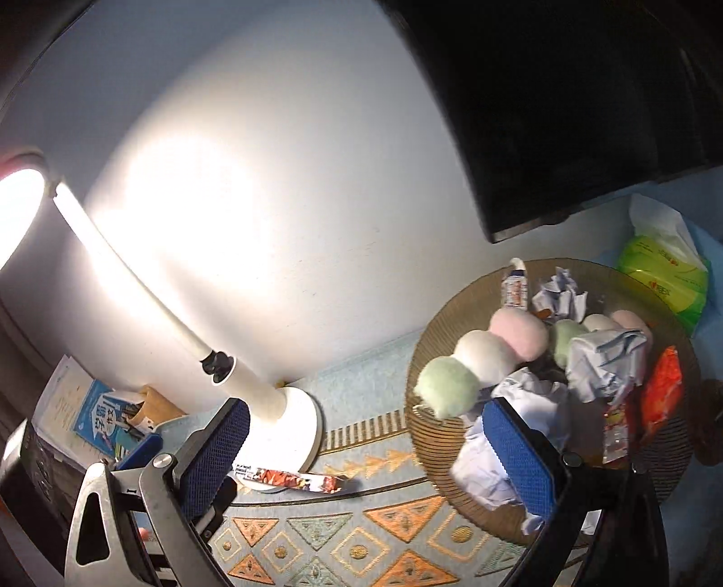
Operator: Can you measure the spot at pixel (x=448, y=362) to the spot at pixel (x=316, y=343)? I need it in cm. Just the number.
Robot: 23
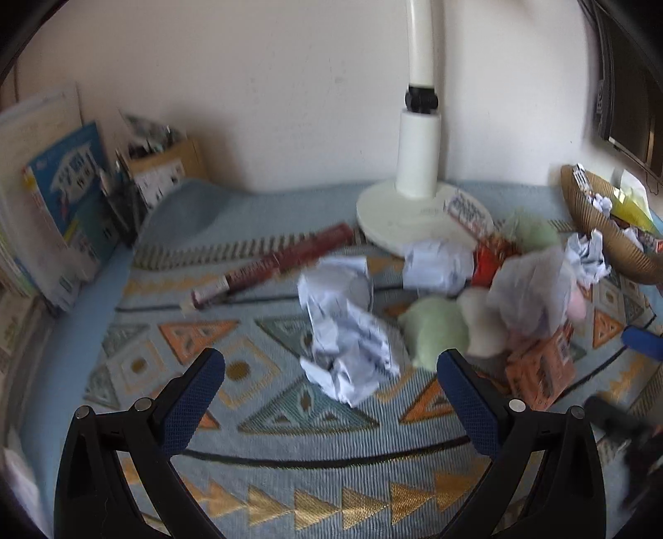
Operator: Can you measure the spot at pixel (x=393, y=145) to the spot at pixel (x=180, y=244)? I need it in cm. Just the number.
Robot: 31
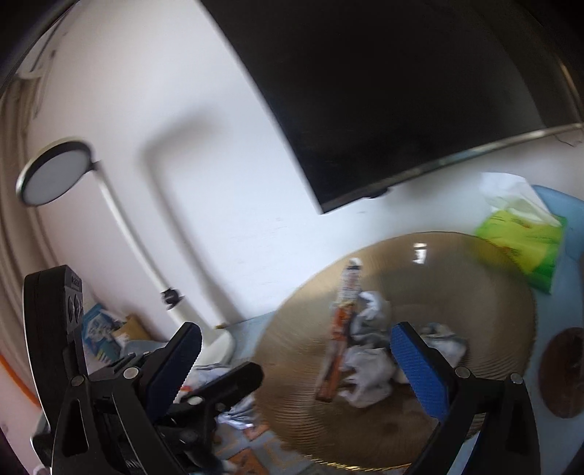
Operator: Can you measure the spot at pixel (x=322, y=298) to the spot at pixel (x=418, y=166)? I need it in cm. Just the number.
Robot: 21
